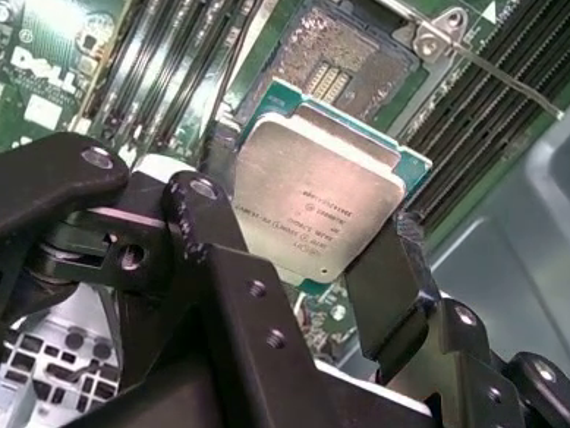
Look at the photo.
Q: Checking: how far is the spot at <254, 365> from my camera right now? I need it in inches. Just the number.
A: 2.8
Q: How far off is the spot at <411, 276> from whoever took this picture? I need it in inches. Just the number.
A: 5.2
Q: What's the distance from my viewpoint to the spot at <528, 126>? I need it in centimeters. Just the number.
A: 24.3
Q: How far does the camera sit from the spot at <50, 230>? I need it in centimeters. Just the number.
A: 9.6
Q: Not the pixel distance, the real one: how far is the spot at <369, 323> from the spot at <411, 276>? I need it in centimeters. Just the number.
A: 1.6
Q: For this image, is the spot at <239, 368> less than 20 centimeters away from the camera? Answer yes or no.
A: yes
